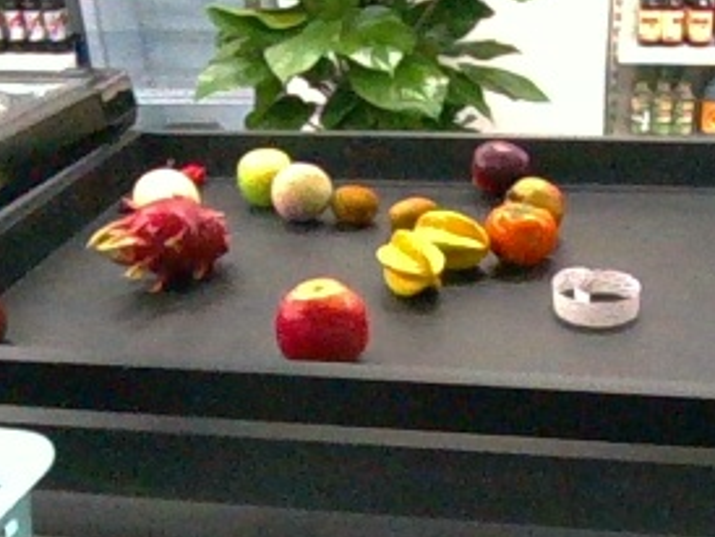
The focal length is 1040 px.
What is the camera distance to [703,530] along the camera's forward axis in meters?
0.75

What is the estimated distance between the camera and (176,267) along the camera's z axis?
126.0 centimetres

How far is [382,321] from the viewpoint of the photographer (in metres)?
1.14

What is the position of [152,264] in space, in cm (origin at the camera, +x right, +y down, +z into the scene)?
(-23.4, -0.1, 124.7)

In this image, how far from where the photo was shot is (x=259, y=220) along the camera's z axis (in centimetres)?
143.8

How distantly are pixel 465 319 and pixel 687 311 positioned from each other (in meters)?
0.24

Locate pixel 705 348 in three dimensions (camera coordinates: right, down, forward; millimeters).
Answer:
(354, 80, 1025)

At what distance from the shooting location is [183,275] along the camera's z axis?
1267 millimetres

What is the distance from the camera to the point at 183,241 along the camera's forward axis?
125.6cm

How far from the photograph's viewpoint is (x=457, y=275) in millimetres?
1235

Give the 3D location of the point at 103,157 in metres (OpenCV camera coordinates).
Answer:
(-0.354, -0.152, 1.544)

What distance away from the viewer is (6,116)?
1.52 meters

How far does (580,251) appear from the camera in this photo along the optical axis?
1.27m
